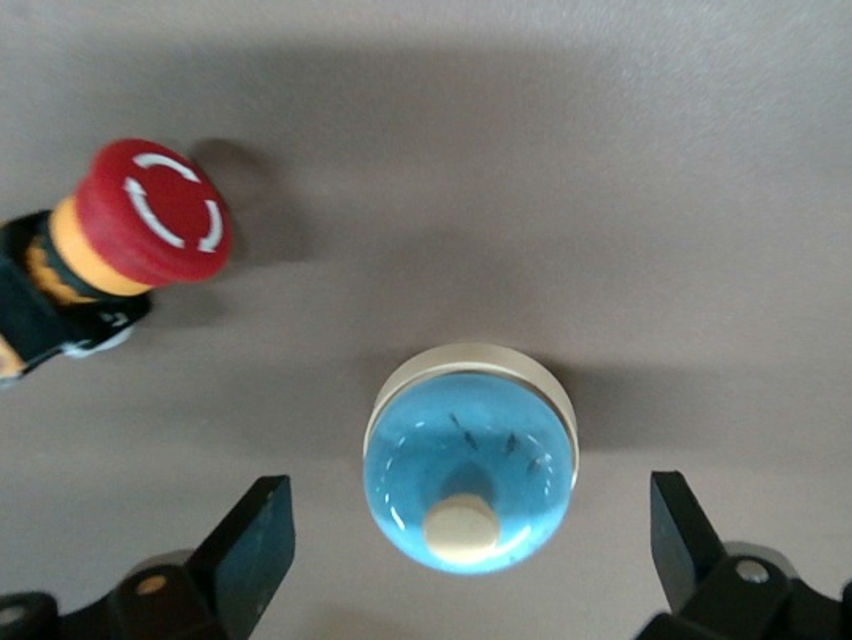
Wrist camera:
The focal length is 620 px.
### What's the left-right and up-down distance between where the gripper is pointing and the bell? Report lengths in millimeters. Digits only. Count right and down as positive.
[1, -10]

